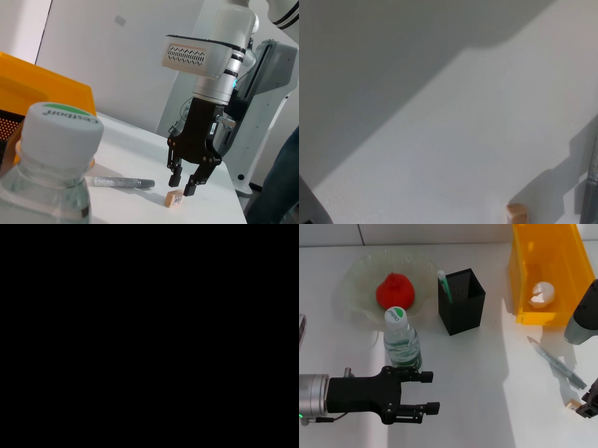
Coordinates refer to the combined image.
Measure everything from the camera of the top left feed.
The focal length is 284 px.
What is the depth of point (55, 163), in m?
0.110
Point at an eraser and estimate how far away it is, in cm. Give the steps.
Position in the image: (174, 197)
Edge pixels: (164, 201), (183, 194)
Apparent size = sqrt((183 - 164)^2 + (201 - 194)^2) = 20 px
True size ≈ 3.2 cm
Depth = focal length * true size / apparent size = 284 * 3.2 / 20 = 45.4 cm
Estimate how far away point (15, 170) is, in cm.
11.8
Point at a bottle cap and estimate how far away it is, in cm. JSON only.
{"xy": [61, 129], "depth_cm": 10.7}
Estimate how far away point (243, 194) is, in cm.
193.1
